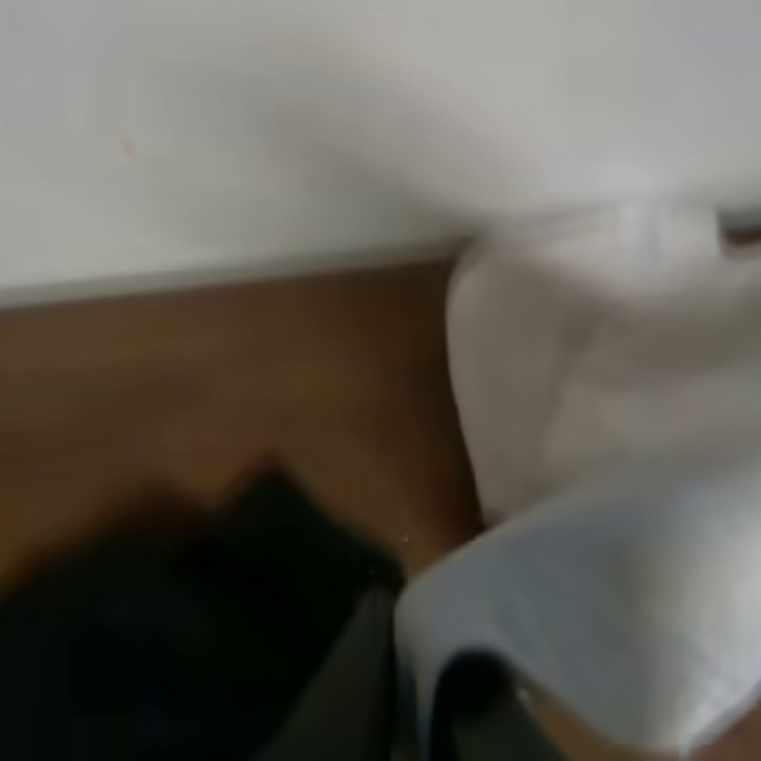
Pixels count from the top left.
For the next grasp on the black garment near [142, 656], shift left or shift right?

Left.

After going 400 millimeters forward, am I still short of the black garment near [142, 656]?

No.

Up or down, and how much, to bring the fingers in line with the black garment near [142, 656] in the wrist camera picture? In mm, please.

231 millimeters down.

